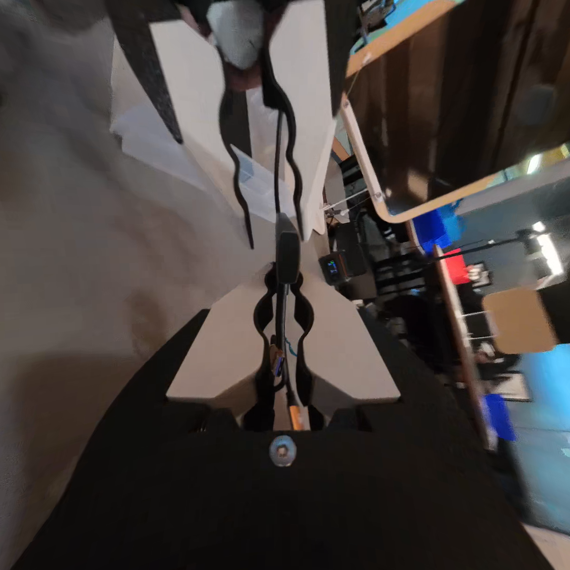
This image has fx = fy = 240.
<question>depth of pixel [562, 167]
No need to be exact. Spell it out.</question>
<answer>Two hundred ninety centimetres</answer>
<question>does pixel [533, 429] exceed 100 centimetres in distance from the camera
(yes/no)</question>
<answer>Yes</answer>
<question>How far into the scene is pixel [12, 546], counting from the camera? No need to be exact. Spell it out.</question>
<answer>Sixteen centimetres</answer>
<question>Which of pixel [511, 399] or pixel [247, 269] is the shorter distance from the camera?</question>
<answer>Pixel [247, 269]</answer>
